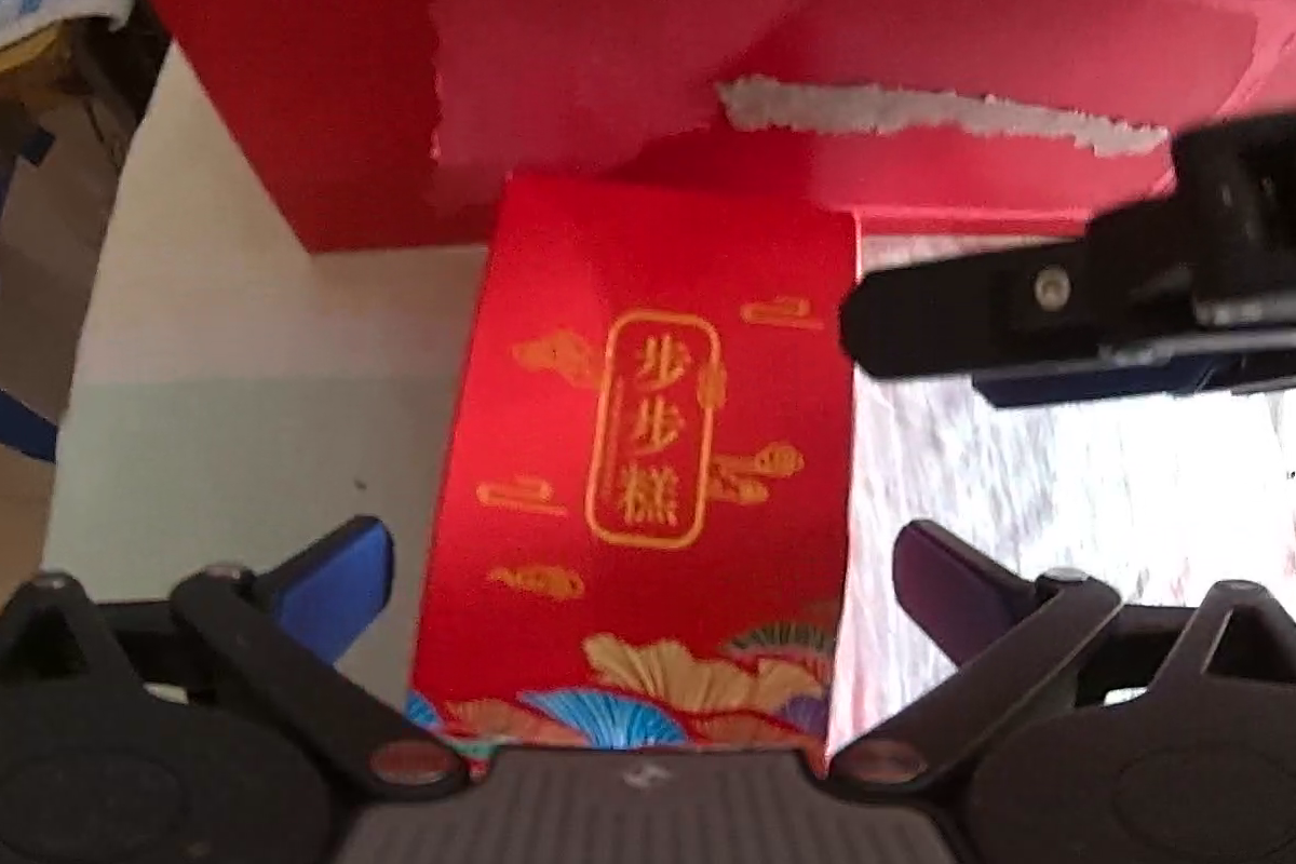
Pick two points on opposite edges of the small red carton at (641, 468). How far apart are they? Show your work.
Physical size ≈ 7.8 cm
Edges: (448, 448), (847, 490)
Apparent size = √((847 - 448)² + (490 - 448)²) = 401 px
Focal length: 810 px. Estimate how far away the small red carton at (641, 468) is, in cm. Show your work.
Distance = focal length · physical size / apparent size = 810 · 7.8 / 401 = 15.8 cm
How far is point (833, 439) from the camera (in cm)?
15.5
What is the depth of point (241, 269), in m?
0.208
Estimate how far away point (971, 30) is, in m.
0.139
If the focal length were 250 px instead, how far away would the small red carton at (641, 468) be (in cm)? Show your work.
Distance = focal length · physical size / apparent size = 250 · 7.8 / 401 = 4.9 cm
